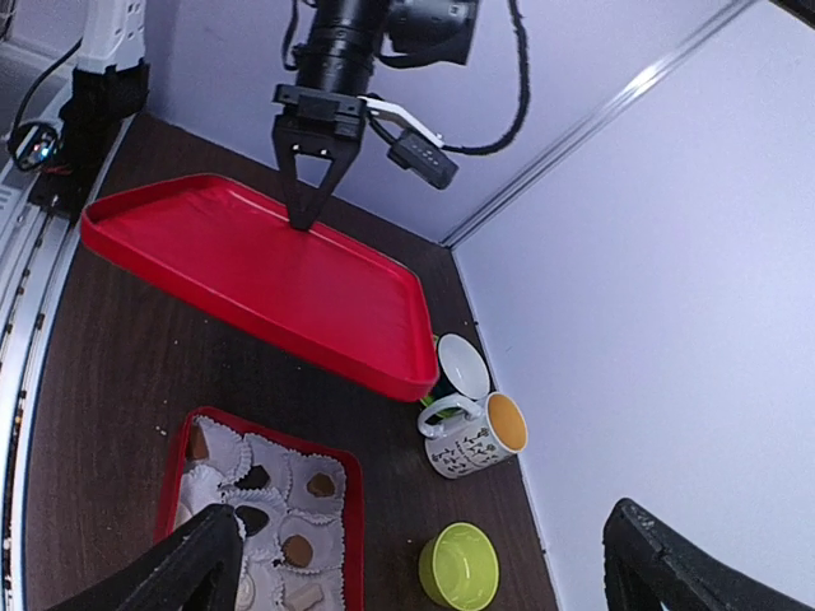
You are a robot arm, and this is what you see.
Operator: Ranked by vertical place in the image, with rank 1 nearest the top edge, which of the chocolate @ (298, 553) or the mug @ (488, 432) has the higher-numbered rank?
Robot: the chocolate
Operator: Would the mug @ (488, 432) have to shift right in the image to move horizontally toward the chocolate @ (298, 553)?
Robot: no
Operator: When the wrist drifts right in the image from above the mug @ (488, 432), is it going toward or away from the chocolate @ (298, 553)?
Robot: away from
